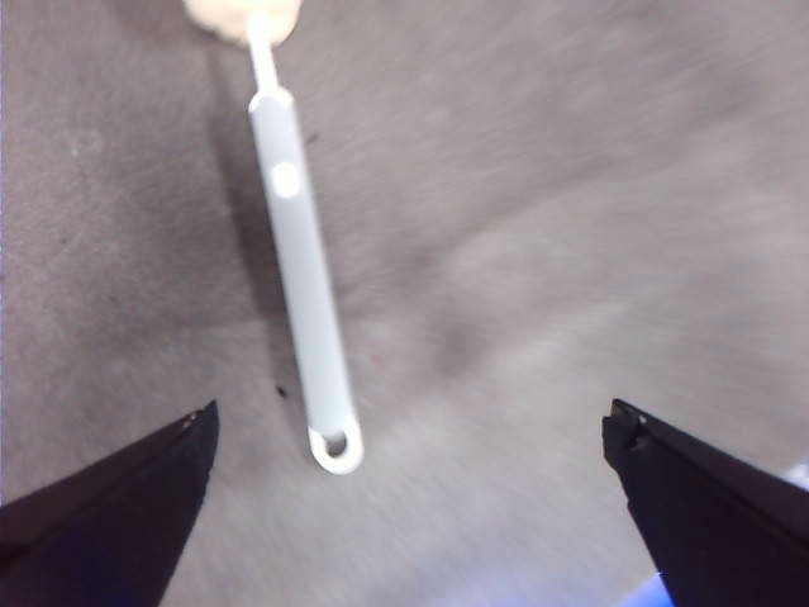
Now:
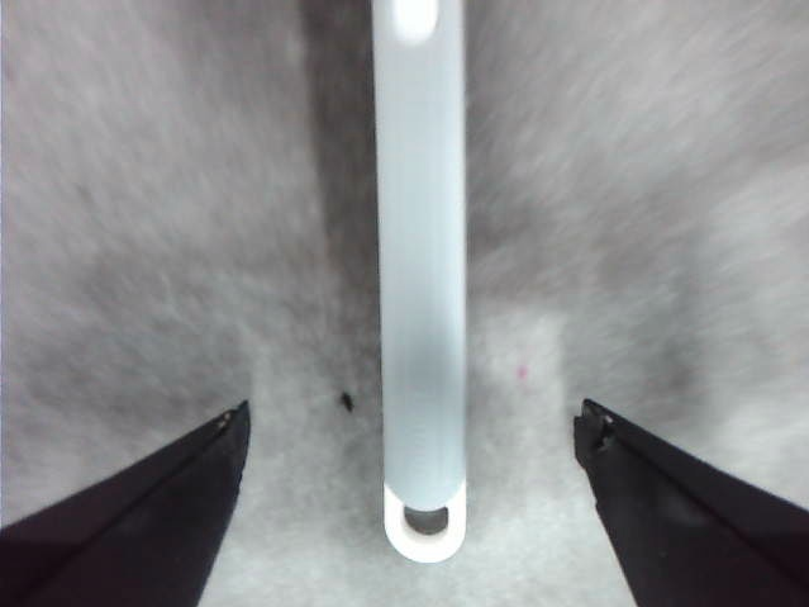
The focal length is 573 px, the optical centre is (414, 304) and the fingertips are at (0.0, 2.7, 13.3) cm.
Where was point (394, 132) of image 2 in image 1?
[286, 239]
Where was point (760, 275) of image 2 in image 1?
[484, 287]
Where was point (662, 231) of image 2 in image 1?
[430, 272]
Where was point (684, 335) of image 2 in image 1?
[453, 322]
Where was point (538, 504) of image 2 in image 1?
[399, 430]
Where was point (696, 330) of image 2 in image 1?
[459, 319]
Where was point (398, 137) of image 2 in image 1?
[289, 241]
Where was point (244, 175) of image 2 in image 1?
[205, 276]
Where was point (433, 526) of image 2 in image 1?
[341, 448]
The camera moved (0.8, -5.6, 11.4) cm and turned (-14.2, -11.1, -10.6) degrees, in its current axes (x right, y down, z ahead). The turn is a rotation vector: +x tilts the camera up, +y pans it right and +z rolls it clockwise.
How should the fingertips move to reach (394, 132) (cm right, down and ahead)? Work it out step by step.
Same point in image 1: (286, 239)
Lens distortion: small
With the camera's turn undone = (286, 239) rotated by (14.2, 11.1, 10.6) degrees = (423, 78)
Shift in y = 78 − 132 = -54 px
Pixels from centre = 78 − 304 = -226 px
Depth = (focal length × move down − pixels from centre × move ahead) / shift = (573 × (-5.6) − (-226) × 11.4) / (-54) = (-3208.8 − (-2576.4)) / (-54) = -632.4 / (-54) = 11.7 cm
Right of the camera = (x − centre x) × depth / focal length = (394 − 414) × 11.7 / 573 = -0.4 cm
Down from the camera = (y − centre y) × depth / focal length = (132 − 304) × 11.7 / 573 = -3.5 cm
Offset = (right, down, depth) − fingertips = (-0.4, -3.5, 11.7) − (0.0, 2.7, 13.3) = (-0.4, -6.2, -1.6) cm
Between the fingers? no
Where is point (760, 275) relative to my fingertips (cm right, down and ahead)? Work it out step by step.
Same point in image 1: (484, 287)
Lens distortion: small
With the camera's turn undone = (484, 287) rotated by (14.2, 11.1, 10.6) degrees = (622, 163)
Shift in x = 622 − 760 = -138 px
Pixels from centre = 622 − 414 = 208 px
Depth = (focal length × move right − pixels from centre × move ahead) / shift = (573 × 0.8 − 208 × 11.4) / (-138) = (458.4 − 2371.2) / (-138) = -1912.8 / (-138) = 13.9 cm
Right of the camera = (x − centre x) × depth / focal length = (760 − 414) × 13.9 / 573 = 8.4 cm
Down from the camera = (y − centre y) × depth / focal length = (275 − 304) × 13.9 / 573 = -0.7 cm
Offset = (right, down, depth) − fingertips = (8.4, -0.7, 13.9) − (0.0, 2.7, 13.3) = (8.4, -3.4, 0.6) cm
Between the fingers? no
